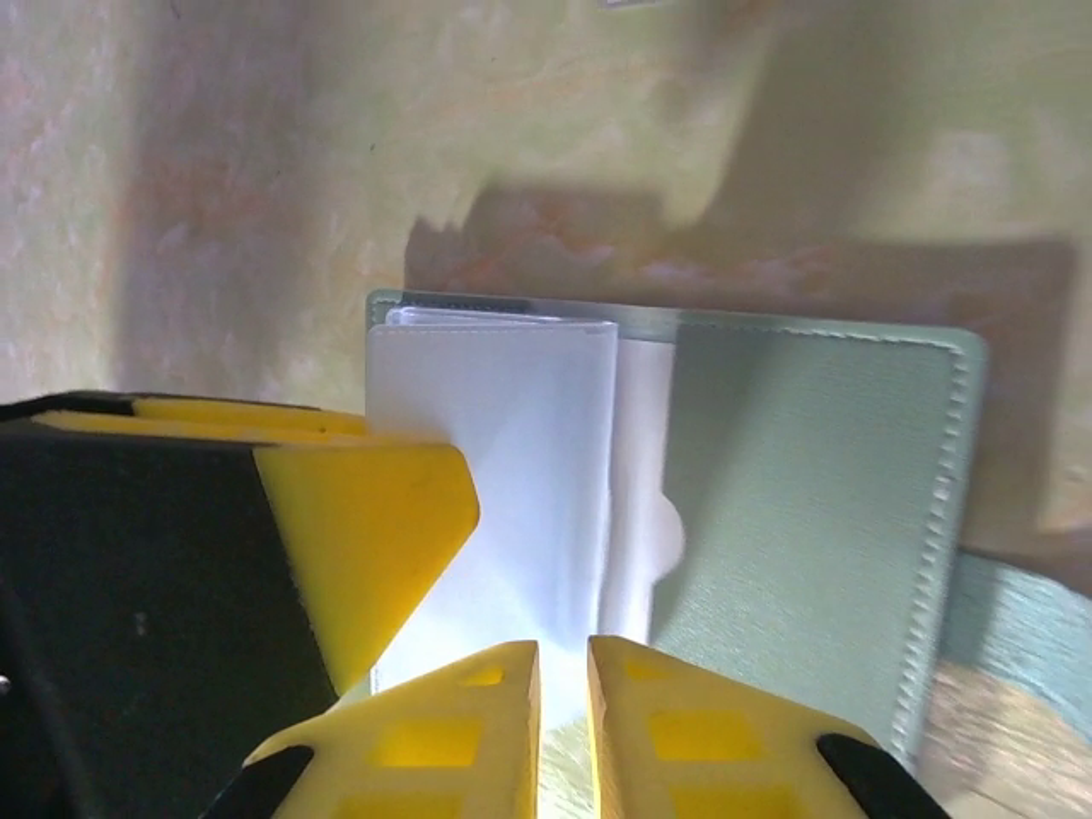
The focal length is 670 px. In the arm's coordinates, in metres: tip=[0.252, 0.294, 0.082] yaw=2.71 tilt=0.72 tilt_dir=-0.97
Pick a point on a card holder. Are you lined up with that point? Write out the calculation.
Card holder: at (819, 512)
Where the gripper would land if it went straight down: (736, 557)
Offset right in the picture ≈ 0.017 m
Offset up in the picture ≈ 0.011 m
Picture right, in the arm's axes = (cos(yaw), sin(yaw)) = (cos(2.71), sin(2.71)) = (-0.908, 0.418)
Picture up, in the arm's axes = (-sin(yaw), cos(yaw)) = (-0.418, -0.908)
Move = offset right × picture right + offset up × picture up = 0.017 × (-0.908, 0.418) + 0.011 × (-0.418, -0.908) = (-0.020, -0.003) m
Target = tip + move = (0.252, 0.294) + (-0.020, -0.003) = (0.232, 0.291) m
Length of the move = √((-0.020)² + (-0.003)²) = 0.02022 m
Lined up (within 0.02 m)? 0.02022 ≥ 0.02, so no
